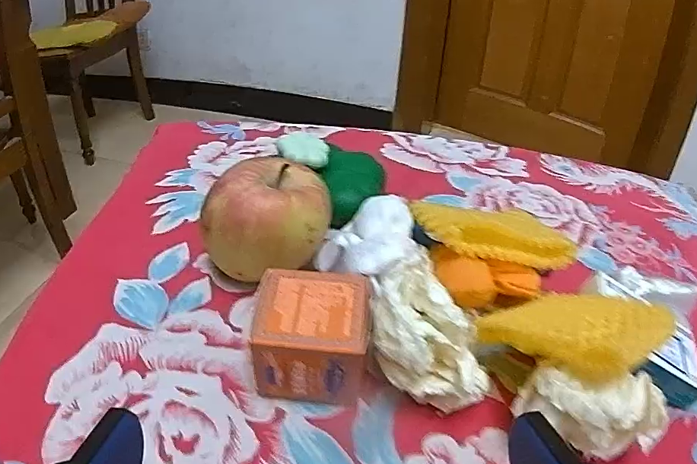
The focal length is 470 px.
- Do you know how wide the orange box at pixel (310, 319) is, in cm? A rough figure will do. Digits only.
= 5
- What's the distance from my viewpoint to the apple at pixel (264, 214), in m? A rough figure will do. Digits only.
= 0.23
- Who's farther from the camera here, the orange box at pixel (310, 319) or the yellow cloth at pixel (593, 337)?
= orange box
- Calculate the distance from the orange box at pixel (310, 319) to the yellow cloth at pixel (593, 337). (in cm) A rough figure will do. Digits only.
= 12
